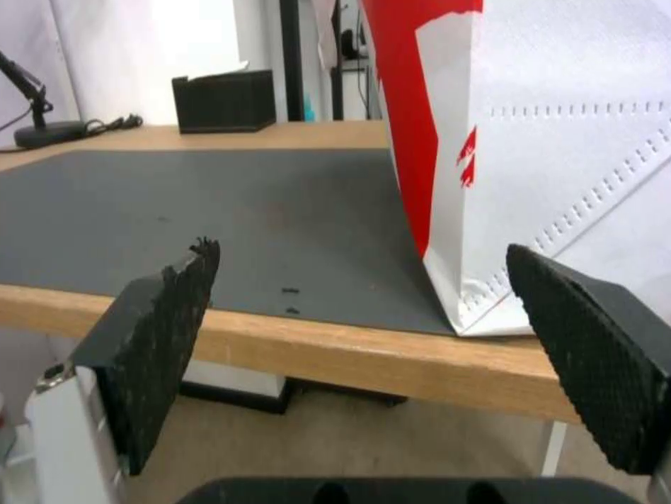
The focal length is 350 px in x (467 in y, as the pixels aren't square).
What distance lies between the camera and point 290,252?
33.4cm

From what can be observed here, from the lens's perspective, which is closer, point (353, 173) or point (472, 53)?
point (472, 53)

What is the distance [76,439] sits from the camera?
0.063 metres

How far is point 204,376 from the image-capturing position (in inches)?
50.01

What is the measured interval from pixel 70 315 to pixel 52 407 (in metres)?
0.301

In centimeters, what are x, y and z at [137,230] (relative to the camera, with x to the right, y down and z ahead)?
(-22.8, -1.9, 39.5)

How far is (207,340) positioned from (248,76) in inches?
23.79

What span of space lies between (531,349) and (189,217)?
36.7 cm

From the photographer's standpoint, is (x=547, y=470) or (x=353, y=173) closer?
(x=353, y=173)

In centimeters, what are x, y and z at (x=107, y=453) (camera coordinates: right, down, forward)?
(-4.5, 3.0, 6.8)

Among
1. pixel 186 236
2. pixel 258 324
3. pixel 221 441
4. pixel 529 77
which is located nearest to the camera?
pixel 529 77

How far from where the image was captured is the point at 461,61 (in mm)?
188

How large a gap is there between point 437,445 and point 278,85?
99.8 cm

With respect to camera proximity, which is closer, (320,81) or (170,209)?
(170,209)

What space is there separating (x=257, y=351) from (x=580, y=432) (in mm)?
1152

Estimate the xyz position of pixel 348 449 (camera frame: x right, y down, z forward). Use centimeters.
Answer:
(4.3, 47.9, 110.9)

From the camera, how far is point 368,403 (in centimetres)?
123.2

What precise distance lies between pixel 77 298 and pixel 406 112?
305mm

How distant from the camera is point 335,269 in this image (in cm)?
30.6

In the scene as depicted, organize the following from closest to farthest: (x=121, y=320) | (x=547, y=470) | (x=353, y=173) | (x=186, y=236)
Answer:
(x=121, y=320)
(x=186, y=236)
(x=353, y=173)
(x=547, y=470)

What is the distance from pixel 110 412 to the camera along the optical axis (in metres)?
0.076

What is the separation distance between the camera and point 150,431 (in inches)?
3.33

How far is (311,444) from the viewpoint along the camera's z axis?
113.3 centimetres
